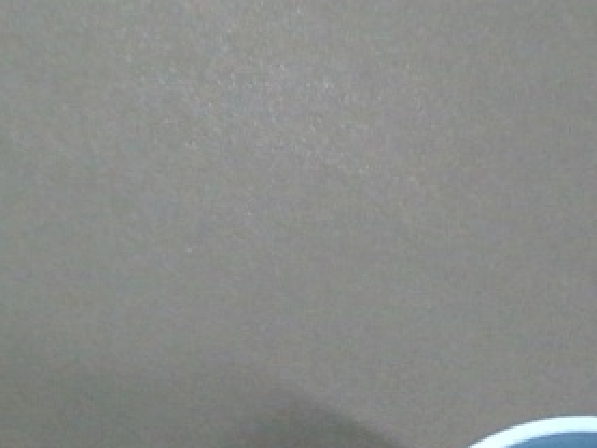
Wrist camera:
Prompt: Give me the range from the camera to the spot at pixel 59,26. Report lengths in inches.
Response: 11.8 inches.

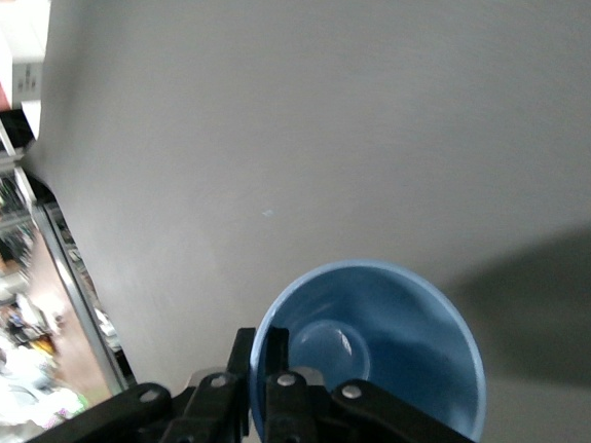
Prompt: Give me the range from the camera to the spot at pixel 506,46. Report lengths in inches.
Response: 7.4 inches.

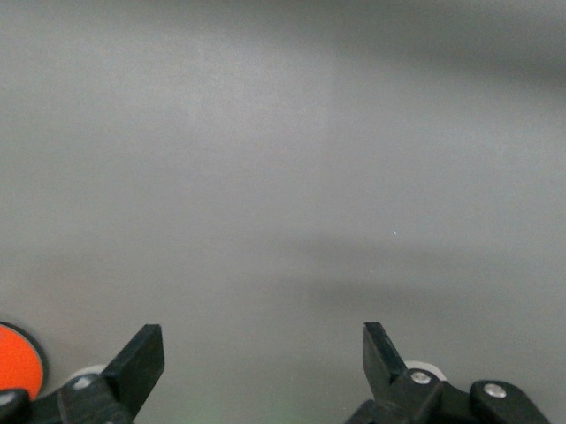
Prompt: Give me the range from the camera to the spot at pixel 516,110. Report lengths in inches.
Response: 21.4 inches.

